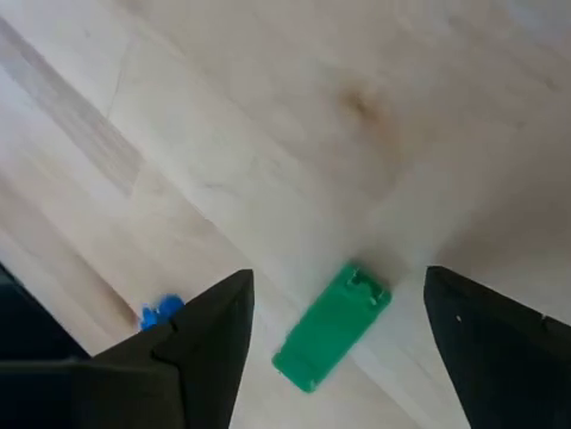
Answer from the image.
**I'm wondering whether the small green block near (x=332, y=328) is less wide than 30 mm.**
yes

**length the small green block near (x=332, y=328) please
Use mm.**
about 41 mm

